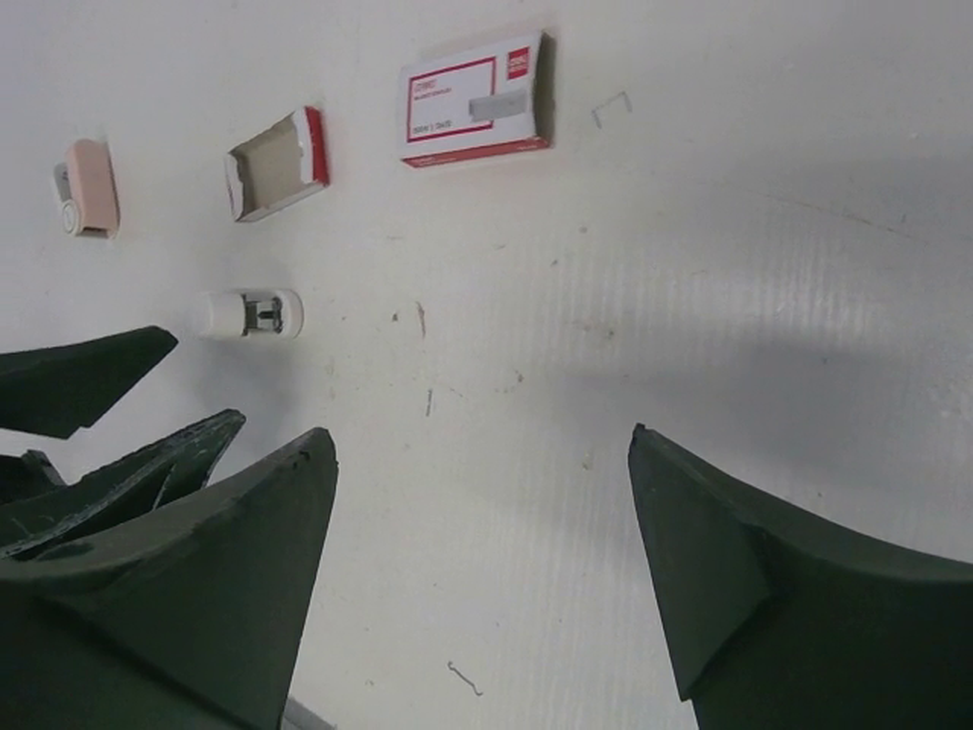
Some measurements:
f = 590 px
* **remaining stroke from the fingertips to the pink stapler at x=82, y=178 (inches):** 11
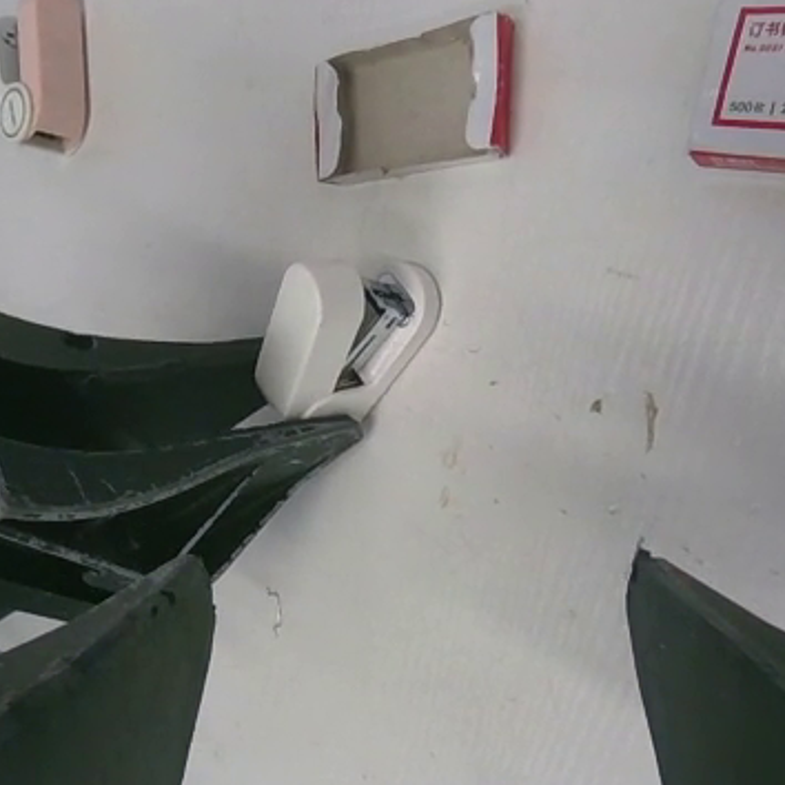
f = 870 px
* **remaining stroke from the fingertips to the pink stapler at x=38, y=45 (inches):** 11
